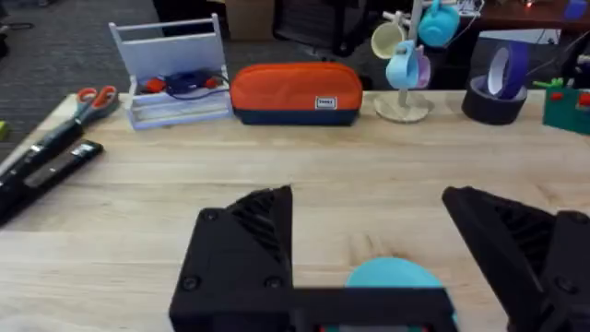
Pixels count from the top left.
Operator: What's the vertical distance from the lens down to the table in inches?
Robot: The lens's height over the table is 14.1 inches.
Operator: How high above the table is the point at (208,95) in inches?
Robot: The point at (208,95) is 1.3 inches above the table.
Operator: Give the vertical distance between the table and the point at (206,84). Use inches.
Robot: The point at (206,84) is 1.6 inches above the table.
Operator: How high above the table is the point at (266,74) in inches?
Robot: Relative to the table, the height of the point at (266,74) is 3.4 inches.
